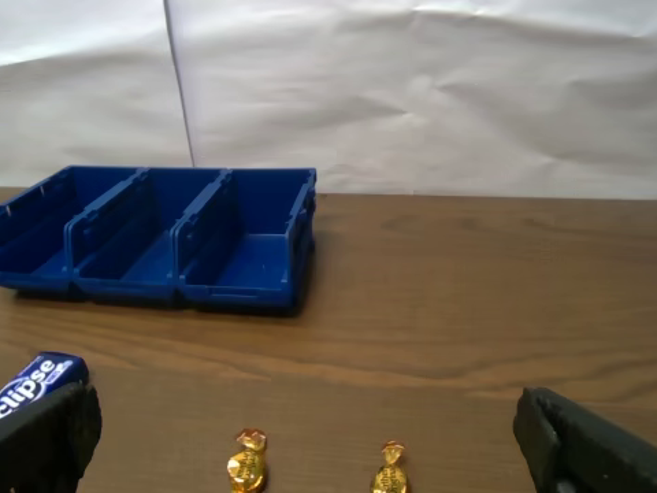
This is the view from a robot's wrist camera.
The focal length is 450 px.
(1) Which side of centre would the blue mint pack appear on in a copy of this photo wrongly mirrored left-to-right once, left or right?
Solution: right
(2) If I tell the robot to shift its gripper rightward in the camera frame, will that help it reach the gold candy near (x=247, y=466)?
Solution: no
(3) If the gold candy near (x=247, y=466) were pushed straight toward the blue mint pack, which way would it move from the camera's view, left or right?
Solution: left
